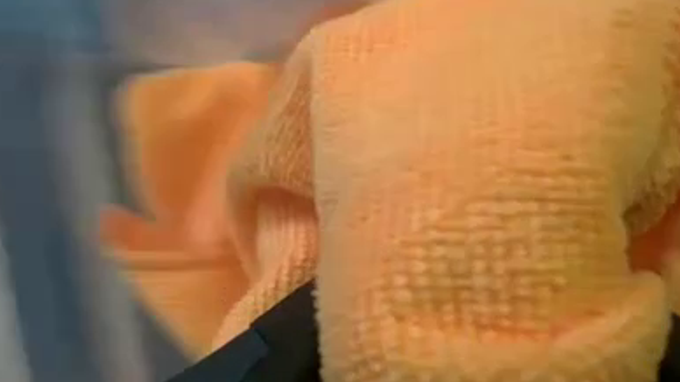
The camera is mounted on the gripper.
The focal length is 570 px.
For this image, determine the depth of point x=6, y=125. (Unit: millimeters) Digits only.
279
In three-dimensional space, how far apart are point x=349, y=2 and point x=153, y=113? (Unit: millimeters) Digits only.
93
Which is more close to camera, point x=51, y=323 or point x=332, y=349?
point x=332, y=349
What's the depth to point x=290, y=363? (Unit: millimeters) Digits only.
67
Find the distance between point x=325, y=363 and the camera. (Unit: millimeters) Digits only.
72
Give the depth of point x=349, y=2 relative to the camera. (Unit: millimeters) Digits only.
245
What's the range from the camera to point x=153, y=113? (Unit: millimeters) Digits only.
218
